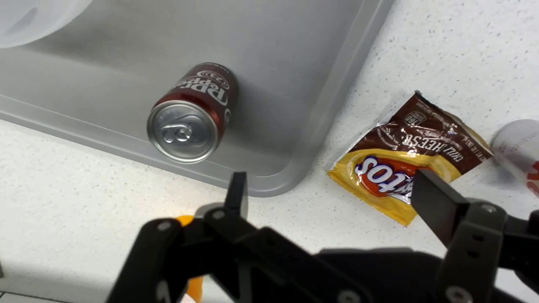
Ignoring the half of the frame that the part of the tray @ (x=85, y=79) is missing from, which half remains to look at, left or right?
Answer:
Left
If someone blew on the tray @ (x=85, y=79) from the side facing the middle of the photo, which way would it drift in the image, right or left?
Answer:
Left
